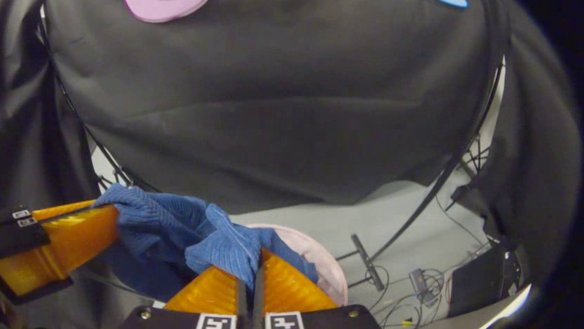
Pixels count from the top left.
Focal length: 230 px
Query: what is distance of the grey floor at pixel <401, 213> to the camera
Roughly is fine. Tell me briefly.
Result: Roughly 1255 mm.
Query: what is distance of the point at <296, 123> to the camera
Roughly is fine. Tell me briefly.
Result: Roughly 711 mm.
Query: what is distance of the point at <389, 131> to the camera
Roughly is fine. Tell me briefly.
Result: Roughly 755 mm.
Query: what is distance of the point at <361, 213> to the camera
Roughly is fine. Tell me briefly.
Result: Roughly 1297 mm.
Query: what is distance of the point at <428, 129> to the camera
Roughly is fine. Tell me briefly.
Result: Roughly 751 mm.
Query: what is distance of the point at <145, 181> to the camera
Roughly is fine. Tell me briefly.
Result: Roughly 928 mm.
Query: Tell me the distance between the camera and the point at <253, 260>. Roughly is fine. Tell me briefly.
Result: Around 112 mm.
